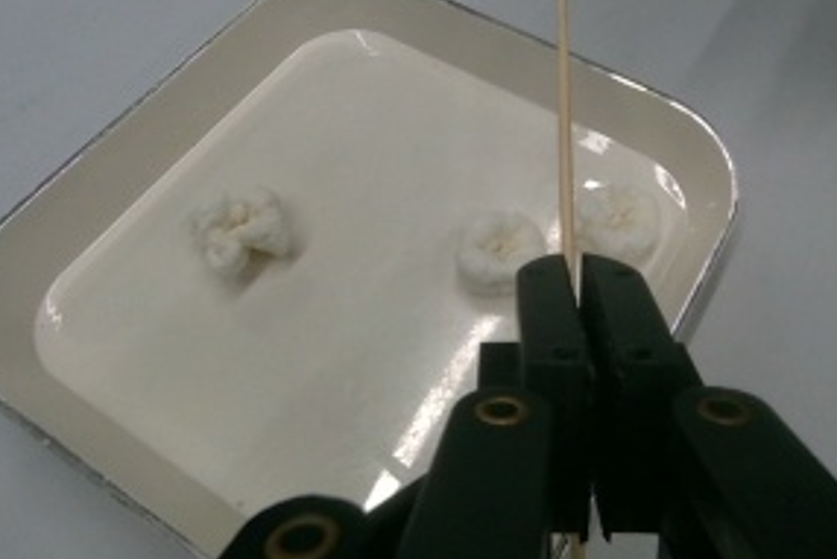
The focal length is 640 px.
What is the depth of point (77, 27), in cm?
20.7
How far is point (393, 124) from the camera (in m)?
0.187
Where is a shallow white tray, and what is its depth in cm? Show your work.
Location: (235, 396)
Edge pixels: (108, 482), (459, 7)
Size in the image = sqrt((459 - 108)^2 + (482 - 7)^2) = 591 px
True size ≈ 15.0 cm
Depth = focal length * true size / size in the image = 640 * 15.0 / 591 = 16.2 cm
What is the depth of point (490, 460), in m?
0.063
